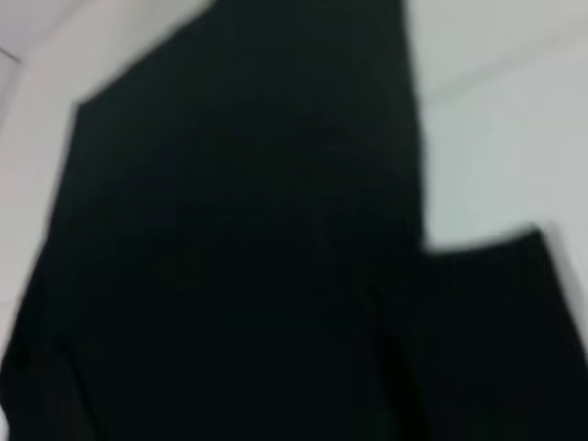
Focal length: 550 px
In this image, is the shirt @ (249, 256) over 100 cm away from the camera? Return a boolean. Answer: false
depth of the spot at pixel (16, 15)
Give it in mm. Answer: 1001
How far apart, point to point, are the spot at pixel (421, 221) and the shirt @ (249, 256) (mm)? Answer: 154
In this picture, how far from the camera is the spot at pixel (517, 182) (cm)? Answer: 33.2
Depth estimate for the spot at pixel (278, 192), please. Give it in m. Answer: 0.464
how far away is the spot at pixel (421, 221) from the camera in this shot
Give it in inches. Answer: 14.2
